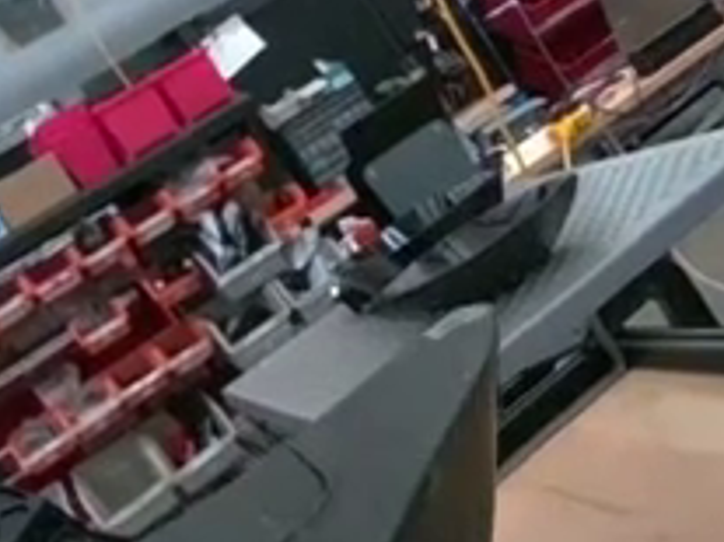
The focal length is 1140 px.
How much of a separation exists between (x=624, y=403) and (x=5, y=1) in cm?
419.8

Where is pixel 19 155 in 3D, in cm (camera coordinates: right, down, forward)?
(-66.1, -23.3, 233.1)

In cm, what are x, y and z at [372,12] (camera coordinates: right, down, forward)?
(4.9, -105.2, 456.2)

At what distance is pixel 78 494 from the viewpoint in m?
2.392

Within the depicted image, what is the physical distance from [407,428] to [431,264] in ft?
1.410

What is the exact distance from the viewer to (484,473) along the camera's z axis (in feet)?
0.306

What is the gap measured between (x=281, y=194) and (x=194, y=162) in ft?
0.685

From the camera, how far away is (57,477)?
239.0 cm

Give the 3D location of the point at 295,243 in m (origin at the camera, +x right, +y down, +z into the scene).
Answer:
(-0.128, -0.062, 2.388)

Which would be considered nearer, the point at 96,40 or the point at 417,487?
the point at 417,487

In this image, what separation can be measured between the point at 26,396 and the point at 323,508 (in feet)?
8.055

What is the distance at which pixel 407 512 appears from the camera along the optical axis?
68mm

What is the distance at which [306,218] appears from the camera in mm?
2558

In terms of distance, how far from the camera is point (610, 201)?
52.2cm

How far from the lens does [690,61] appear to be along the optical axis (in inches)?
101.31

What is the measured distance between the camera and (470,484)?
0.282 feet

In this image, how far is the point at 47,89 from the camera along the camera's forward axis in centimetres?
455.7

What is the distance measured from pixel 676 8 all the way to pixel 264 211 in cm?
120.9

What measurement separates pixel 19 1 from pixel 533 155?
275.2 centimetres
